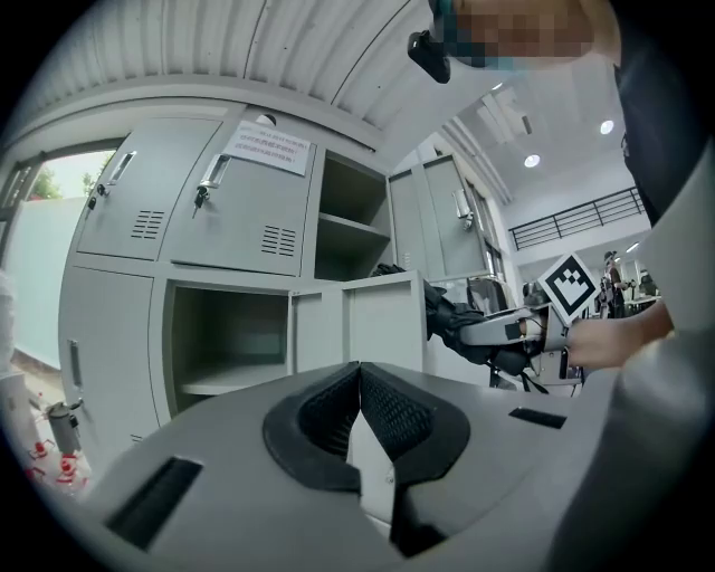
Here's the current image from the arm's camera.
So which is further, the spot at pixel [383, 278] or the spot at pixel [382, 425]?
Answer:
the spot at pixel [383, 278]
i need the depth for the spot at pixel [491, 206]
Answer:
about 378.2 centimeters
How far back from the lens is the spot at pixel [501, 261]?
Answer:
about 363.7 centimeters
